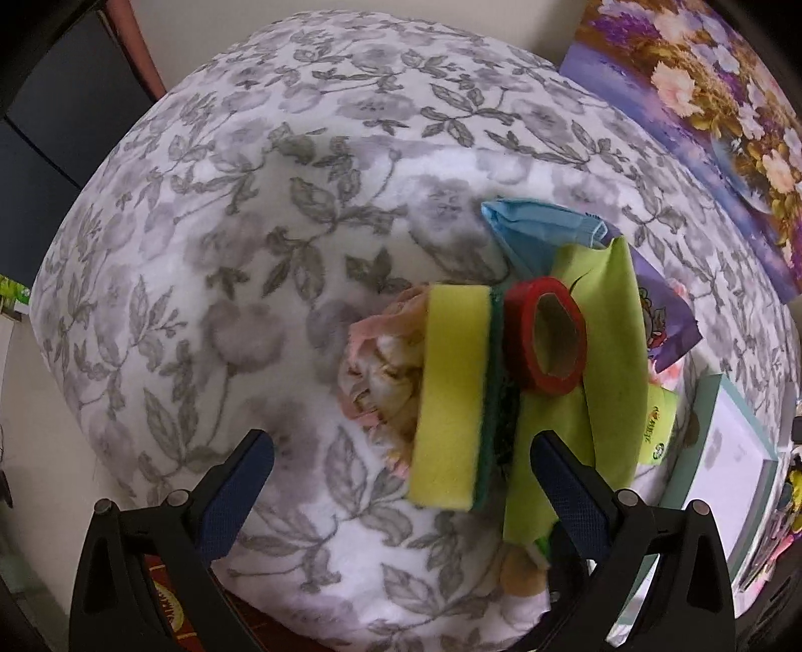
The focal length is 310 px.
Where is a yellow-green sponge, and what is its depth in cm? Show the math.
Pixel: (457, 322)
Endpoints: (421, 392), (483, 399)
Apparent size = √((483 - 421)² + (399 - 392)²) = 62 px
True size ≈ 2.4 cm
Distance = focal length × true size / apparent size = 310 × 2.4 / 62 = 12.0 cm
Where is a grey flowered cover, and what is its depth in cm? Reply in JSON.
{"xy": [319, 170], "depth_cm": 20.7}
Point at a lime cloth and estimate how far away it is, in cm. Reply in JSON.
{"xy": [600, 420], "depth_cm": 13.0}
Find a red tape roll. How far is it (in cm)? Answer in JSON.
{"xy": [544, 322], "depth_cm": 15.3}
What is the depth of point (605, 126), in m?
0.236
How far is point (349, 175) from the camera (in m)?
0.206
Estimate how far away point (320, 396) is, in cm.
17.8
